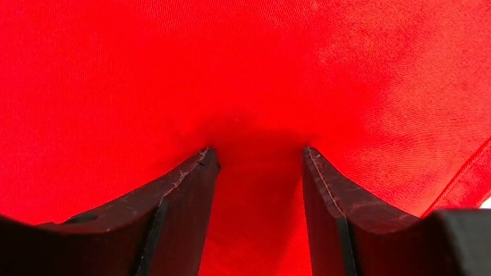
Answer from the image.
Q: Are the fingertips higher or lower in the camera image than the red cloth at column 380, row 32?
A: Lower.
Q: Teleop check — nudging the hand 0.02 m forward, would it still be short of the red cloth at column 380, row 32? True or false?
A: True.
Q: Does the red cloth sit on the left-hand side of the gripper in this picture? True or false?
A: False.
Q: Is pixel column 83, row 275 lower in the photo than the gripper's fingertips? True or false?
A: True.
